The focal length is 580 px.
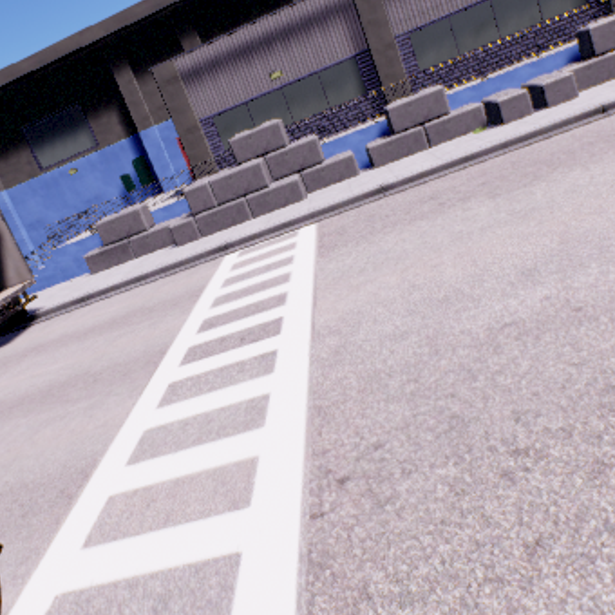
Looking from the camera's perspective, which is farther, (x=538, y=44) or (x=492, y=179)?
(x=538, y=44)

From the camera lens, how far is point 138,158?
30989mm

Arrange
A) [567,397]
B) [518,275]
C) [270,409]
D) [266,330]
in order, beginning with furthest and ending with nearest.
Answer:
[266,330] > [518,275] > [270,409] > [567,397]

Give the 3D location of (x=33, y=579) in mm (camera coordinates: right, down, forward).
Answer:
(-2726, 2685, 5602)

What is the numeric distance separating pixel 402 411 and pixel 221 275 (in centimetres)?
953

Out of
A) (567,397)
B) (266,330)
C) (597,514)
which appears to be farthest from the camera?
(266,330)

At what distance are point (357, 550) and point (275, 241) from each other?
41.1ft

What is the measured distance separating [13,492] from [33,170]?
1131 inches

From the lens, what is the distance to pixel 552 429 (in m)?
5.18

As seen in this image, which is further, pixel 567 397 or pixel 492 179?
pixel 492 179

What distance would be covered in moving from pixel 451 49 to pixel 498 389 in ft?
62.7

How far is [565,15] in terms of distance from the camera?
64.9ft

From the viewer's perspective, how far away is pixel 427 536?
453cm

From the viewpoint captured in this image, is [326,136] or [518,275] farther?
[326,136]

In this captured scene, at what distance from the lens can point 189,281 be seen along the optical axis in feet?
51.8

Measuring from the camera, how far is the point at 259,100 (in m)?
22.4

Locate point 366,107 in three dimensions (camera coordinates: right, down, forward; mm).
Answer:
(2038, -7241, 20859)

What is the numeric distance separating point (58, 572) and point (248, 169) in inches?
621

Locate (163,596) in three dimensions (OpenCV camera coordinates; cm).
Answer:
(-121, 238, 482)

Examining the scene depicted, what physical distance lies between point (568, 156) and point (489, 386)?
30.6 feet

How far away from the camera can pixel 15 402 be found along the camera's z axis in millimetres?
11154

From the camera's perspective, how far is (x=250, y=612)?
4.39 meters

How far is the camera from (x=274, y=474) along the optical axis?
19.4ft
